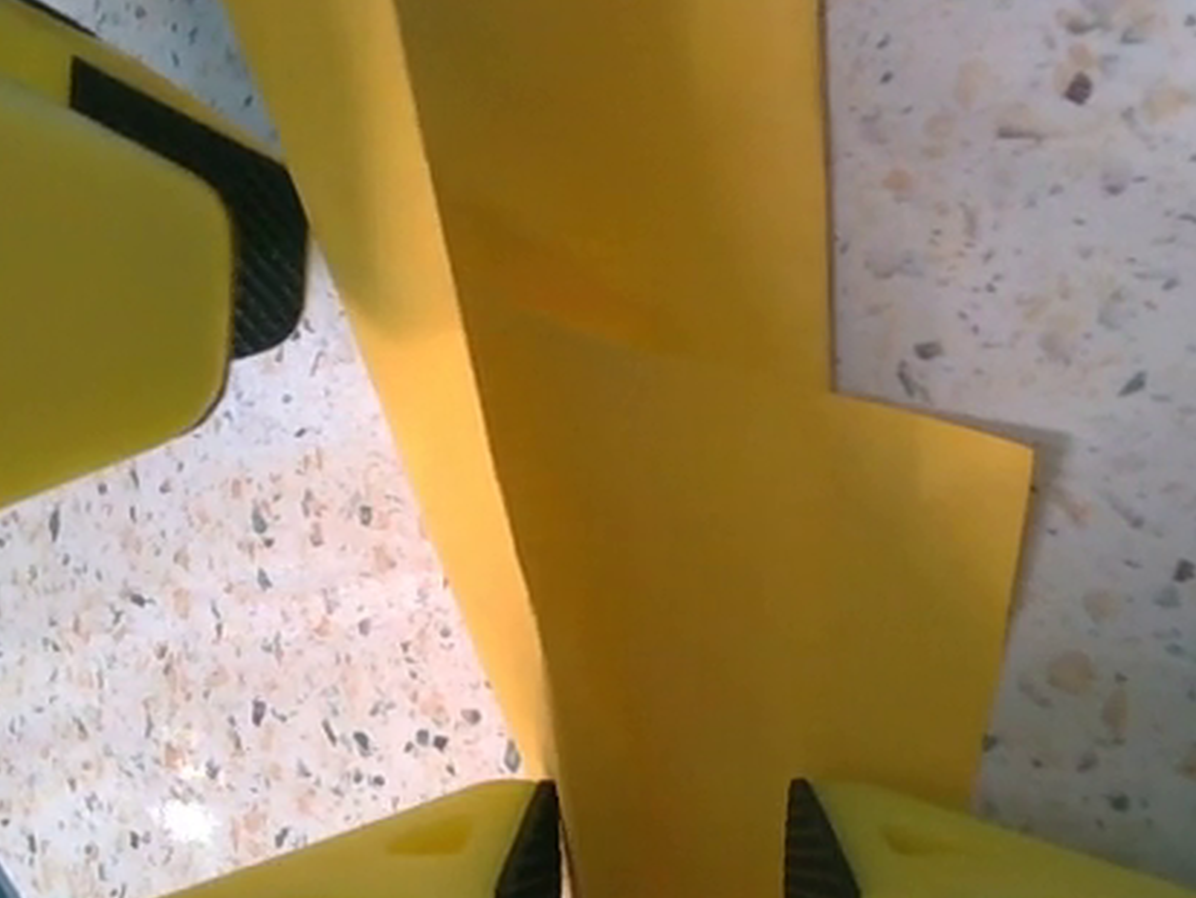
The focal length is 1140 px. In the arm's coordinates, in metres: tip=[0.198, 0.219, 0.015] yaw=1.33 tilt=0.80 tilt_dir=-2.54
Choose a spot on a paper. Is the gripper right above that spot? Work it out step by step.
Paper: at (653, 288)
Where the gripper would land: (725, 812)
Error right in the picture ≈ -0.007 m
Error up in the picture ≈ 0.047 m
Picture right, in the arm's axes = (cos(yaw), sin(yaw)) = (cos(1.33), sin(1.33)) = (0.238, 0.971)
Picture up, in the arm's axes = (-sin(yaw), cos(yaw)) = (-0.971, 0.238)
Move = error right × picture right + error up × picture up = -0.007 × (0.238, 0.971) + 0.047 × (-0.971, 0.238) = (-0.047, 0.004) m
New position = tip + move = (0.198, 0.219) + (-0.047, 0.004) = (0.151, 0.223) m
Length of the move = √((-0.047)² + 0.004²) = 0.047 m
Lined up (within 0.02 m)? 0.047 ≥ 0.02, so no
